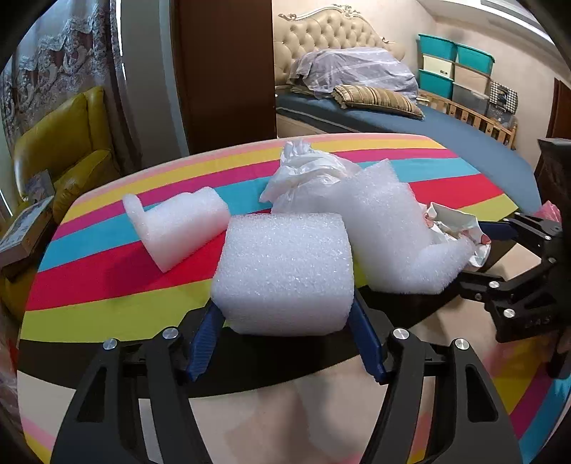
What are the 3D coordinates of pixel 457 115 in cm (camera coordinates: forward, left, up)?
(204.3, -238.6, 168.2)

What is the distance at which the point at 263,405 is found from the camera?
9.9 centimetres

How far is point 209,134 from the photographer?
535mm

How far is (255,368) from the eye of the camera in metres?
0.115

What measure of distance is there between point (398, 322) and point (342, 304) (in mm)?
72

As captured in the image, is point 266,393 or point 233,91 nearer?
point 266,393

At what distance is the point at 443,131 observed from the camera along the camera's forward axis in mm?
949

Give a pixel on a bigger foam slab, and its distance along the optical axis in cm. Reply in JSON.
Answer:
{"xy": [389, 236], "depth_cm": 12.2}

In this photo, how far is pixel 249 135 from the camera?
1.969 feet

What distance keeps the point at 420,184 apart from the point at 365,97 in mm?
1098

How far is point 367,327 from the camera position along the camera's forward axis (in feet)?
0.264

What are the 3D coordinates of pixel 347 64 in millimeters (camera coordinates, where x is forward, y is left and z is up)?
(1227, -440, 1262)

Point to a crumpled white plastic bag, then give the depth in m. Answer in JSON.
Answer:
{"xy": [307, 171], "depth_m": 0.156}

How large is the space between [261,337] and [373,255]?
0.286 ft

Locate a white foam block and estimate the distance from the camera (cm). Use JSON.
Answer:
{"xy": [286, 271], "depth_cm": 9.8}

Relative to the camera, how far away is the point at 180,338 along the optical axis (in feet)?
0.232

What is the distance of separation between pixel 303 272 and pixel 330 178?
0.274 feet

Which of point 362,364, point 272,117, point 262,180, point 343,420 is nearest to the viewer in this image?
point 343,420

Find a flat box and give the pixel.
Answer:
[21, 236]

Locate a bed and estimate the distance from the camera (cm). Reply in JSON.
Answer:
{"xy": [393, 118], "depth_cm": 99.8}

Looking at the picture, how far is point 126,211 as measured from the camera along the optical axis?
5.42 inches

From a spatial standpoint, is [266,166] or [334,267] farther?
[266,166]
